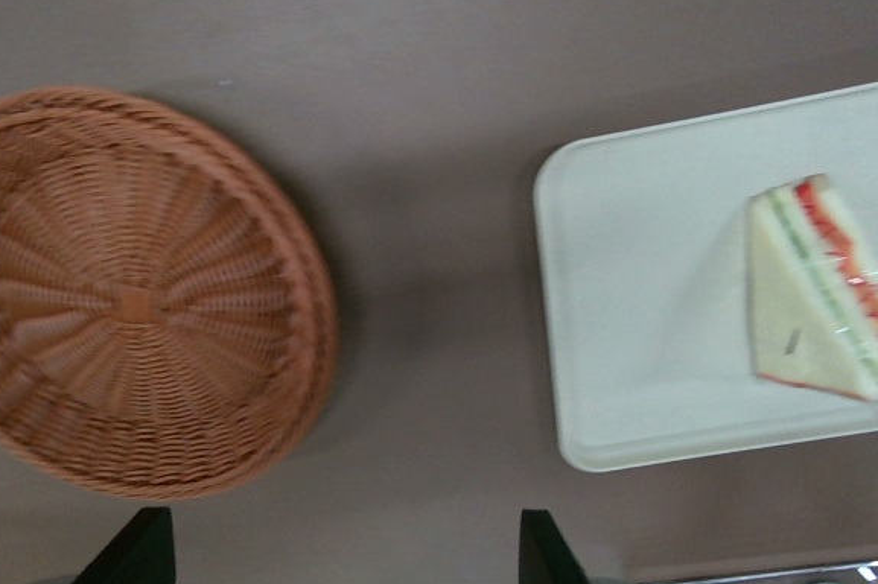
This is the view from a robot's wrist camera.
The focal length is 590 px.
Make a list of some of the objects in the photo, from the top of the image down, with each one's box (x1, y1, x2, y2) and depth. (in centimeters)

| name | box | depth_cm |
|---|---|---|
| white tray | [534, 84, 878, 471] | 40.8 |
| sandwich | [749, 175, 878, 402] | 36.1 |

